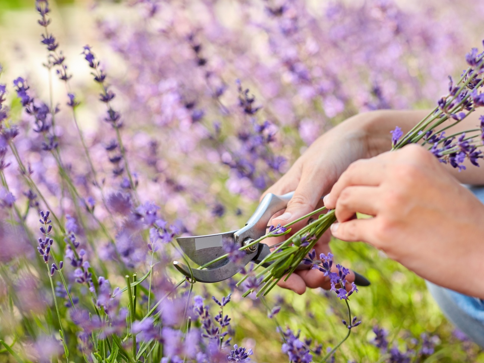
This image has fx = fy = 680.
Please estimate the real-world length of the pruning shears, taking its longest visible dimension.
A: 18.5 centimeters
B: 27.1 centimeters
Answer: A
What distance separates the pruning shears from the camera?
A: 126.0 centimeters
B: 66.9 centimeters
C: 237.3 centimeters
Answer: B
